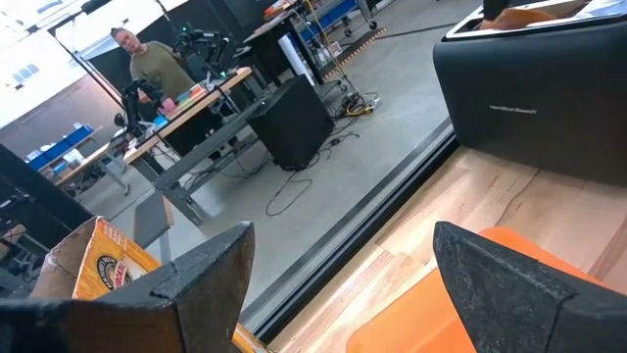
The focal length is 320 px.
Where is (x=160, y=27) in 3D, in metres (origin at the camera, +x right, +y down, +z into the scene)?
(-1.637, -1.580, 3.296)

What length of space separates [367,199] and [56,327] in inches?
73.13

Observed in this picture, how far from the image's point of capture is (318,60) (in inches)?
138.98

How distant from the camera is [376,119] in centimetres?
256.0

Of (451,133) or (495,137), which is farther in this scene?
(451,133)

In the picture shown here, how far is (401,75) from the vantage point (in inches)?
116.26

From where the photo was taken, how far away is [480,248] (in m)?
0.082

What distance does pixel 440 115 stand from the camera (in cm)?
215.8

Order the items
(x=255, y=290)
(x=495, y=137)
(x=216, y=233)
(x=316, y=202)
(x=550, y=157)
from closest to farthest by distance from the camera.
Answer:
(x=550, y=157)
(x=495, y=137)
(x=255, y=290)
(x=316, y=202)
(x=216, y=233)

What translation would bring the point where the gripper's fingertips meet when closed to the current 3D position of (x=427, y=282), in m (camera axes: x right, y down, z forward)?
(0.094, 0.078, 0.185)

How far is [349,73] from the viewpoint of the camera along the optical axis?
370.1 cm

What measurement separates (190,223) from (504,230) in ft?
9.556

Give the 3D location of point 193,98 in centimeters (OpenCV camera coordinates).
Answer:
(-103.4, -67.5, 266.1)

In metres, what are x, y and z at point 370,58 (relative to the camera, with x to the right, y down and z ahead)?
(0.642, -1.421, 3.736)

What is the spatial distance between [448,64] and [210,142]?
2.491 metres

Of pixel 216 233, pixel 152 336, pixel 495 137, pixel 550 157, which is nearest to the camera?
pixel 152 336

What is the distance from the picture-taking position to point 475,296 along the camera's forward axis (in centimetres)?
8.3

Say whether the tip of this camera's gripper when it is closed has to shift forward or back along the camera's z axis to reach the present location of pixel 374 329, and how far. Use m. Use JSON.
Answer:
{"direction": "forward", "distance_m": 0.178}

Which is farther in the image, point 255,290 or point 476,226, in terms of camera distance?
point 255,290

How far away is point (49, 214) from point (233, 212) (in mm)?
2719

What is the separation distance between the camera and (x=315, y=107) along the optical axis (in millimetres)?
2627

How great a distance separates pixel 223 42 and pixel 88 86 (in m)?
2.261

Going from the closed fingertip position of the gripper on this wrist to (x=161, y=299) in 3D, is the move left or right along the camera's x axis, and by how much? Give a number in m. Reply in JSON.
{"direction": "left", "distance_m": 0.039}

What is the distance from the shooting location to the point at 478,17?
40.2 centimetres

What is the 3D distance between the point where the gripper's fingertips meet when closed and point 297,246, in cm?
180.2

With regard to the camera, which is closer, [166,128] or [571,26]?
[571,26]

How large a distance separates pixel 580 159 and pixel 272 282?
5.291 ft
